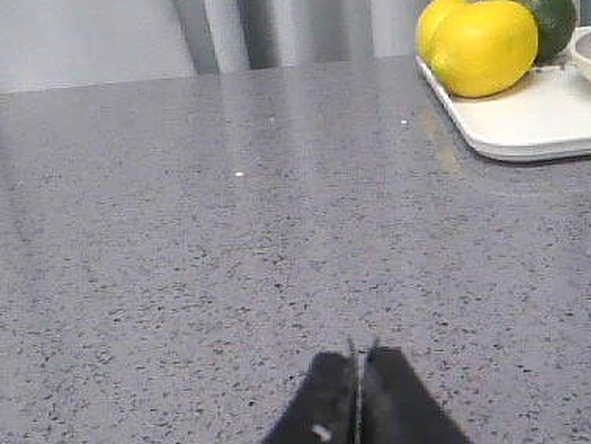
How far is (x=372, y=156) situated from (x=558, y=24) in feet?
0.699

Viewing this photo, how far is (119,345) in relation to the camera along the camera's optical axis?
29.6 cm

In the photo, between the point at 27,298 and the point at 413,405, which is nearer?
the point at 413,405

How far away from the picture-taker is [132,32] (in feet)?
2.270

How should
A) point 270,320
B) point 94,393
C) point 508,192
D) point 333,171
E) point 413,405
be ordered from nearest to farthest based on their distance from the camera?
point 413,405
point 94,393
point 270,320
point 508,192
point 333,171

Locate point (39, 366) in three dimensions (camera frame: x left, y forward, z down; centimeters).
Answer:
(9.3, 29.2, 5.3)

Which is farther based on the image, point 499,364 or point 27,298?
point 27,298

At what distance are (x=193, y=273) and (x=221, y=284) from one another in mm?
19

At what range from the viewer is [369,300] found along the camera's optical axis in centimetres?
30.0

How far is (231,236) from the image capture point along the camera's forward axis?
1.231ft

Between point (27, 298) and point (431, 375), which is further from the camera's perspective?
point (27, 298)

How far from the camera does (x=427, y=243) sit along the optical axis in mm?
336

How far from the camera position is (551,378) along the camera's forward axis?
238 mm

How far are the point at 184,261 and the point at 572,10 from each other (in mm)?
379

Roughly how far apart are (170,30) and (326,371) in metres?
0.621

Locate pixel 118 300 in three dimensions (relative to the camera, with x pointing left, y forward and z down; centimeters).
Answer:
(7.4, 33.1, 3.3)

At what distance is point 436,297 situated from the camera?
29.3 cm

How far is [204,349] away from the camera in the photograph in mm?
286

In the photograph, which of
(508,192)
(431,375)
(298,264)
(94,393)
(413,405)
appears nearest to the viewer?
(413,405)

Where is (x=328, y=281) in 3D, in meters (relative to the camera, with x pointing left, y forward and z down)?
(-0.014, 0.318, 0.025)

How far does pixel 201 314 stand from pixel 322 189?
0.423ft

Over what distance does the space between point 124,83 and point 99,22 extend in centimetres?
5.6

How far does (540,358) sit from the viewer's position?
0.813 feet
